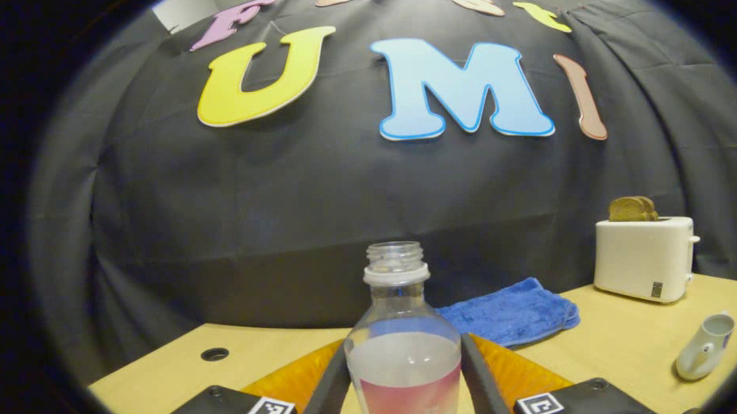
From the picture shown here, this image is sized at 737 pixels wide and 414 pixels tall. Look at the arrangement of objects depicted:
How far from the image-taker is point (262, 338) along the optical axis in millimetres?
398

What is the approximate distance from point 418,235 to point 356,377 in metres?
0.35

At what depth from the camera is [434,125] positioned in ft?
1.46

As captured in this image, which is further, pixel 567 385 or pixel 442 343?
pixel 442 343

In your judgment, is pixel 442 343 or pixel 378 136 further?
pixel 378 136

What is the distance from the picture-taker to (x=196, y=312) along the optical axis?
0.44 m

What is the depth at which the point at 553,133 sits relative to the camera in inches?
17.10

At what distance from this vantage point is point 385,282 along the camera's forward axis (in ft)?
0.34

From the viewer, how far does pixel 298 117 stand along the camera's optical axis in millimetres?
461

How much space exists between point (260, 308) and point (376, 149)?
412mm

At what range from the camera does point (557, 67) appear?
1.500 ft

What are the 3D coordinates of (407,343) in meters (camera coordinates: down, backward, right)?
(0.065, -0.091, 0.015)

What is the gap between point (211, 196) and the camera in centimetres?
45.0

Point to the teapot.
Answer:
[702, 346]

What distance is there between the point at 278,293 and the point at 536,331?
0.45 metres

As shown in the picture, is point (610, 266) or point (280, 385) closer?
point (280, 385)

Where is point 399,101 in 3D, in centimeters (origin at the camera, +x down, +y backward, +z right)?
(-23.4, -45.2, 5.3)

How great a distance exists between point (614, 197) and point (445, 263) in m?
0.51
